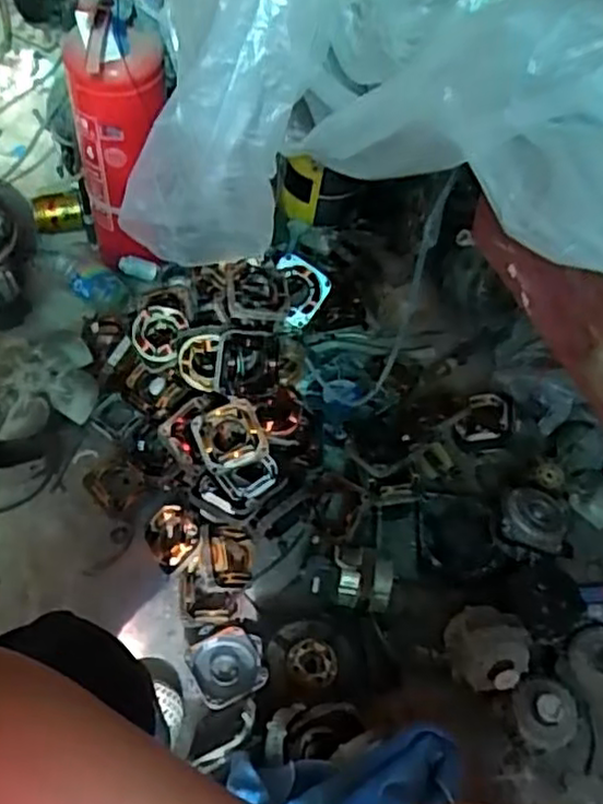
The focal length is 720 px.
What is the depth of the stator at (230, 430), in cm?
92.5
